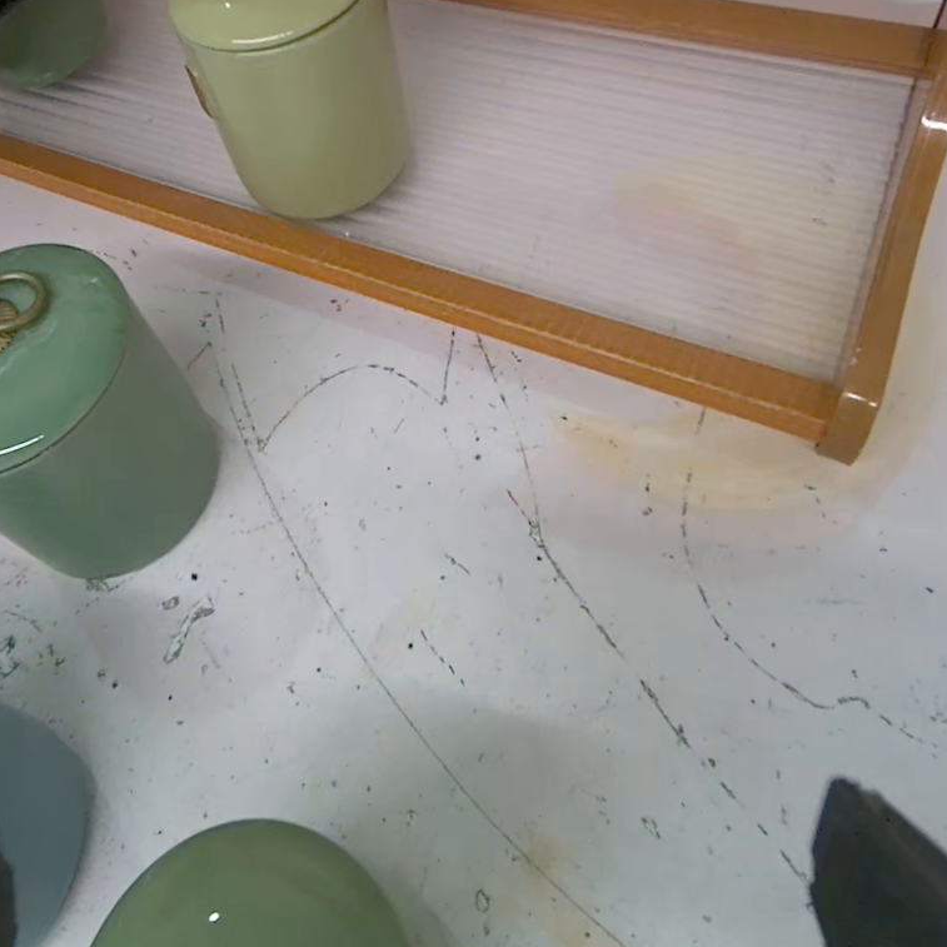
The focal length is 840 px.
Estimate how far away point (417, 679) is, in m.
0.27
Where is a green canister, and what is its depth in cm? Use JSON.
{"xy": [41, 4], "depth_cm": 40.8}
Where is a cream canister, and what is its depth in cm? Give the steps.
Location: (292, 50)
Edge pixels: (191, 82), (394, 42)
Size in pixels = √((394 − 191)² + (82 − 42)²) = 207 px
Actual size ≈ 7.6 cm
Depth = focal length × actual size / size in pixels = 840 × 7.6 / 207 = 30.8 cm
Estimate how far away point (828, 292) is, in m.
0.31
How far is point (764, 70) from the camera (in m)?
0.36
